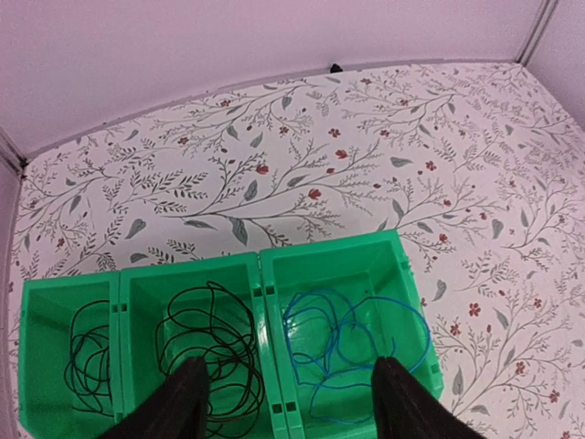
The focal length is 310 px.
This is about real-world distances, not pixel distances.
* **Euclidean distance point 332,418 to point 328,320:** 9.8 centimeters
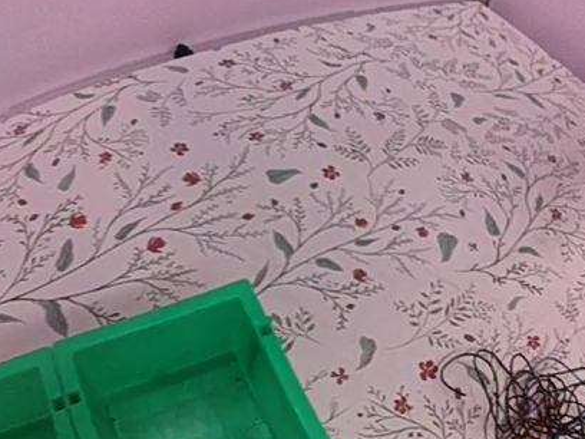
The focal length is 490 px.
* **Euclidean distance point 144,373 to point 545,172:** 45.9 centimeters
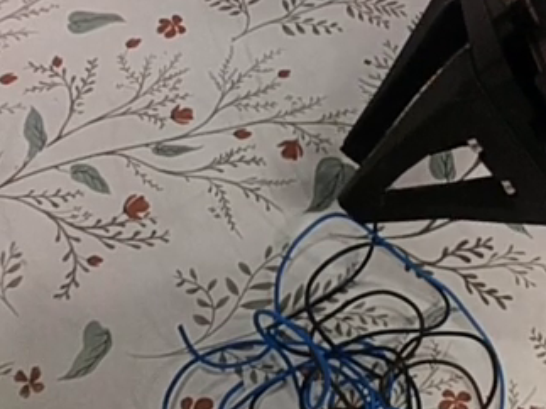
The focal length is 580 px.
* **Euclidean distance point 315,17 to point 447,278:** 16.4 centimeters
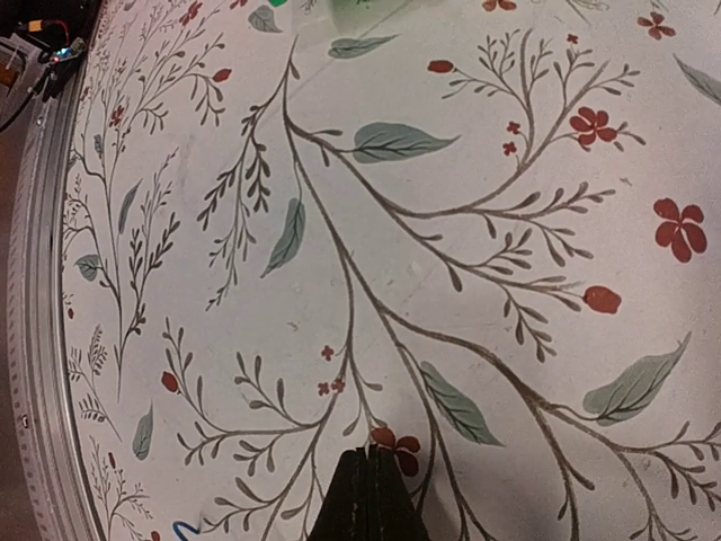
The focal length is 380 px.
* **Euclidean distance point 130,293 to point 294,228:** 9.3 centimeters
